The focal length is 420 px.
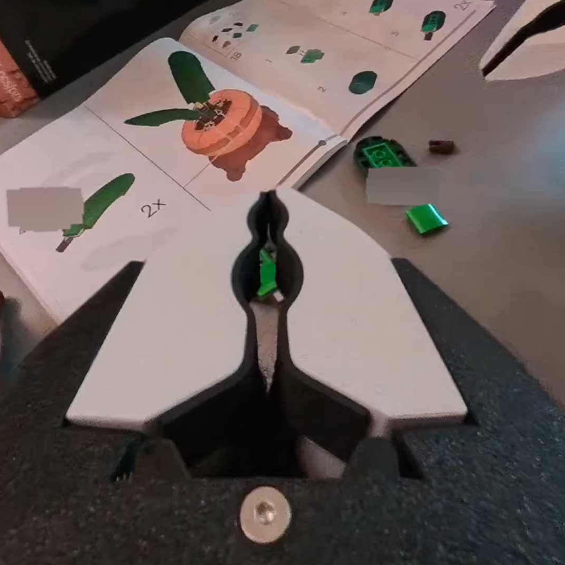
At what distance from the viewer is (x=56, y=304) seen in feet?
0.751

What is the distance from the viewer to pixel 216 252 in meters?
0.098

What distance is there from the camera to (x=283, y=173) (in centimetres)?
25.2

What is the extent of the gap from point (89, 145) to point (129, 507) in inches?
11.06

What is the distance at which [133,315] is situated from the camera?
8.3cm

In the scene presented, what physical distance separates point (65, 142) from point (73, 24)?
9.0 centimetres

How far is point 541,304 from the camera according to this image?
218 mm

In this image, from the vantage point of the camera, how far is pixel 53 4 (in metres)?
0.260

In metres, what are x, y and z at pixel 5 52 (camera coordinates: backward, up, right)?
(-0.259, 0.158, -0.189)

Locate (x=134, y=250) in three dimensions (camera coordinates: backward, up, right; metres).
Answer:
(-0.241, 0.021, -0.086)

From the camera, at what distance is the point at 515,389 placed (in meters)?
0.072

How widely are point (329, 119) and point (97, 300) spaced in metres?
0.228

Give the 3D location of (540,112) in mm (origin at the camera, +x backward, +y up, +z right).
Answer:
(-270, 115, 168)

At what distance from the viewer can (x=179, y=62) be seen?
293 mm

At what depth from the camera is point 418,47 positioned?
30.3cm
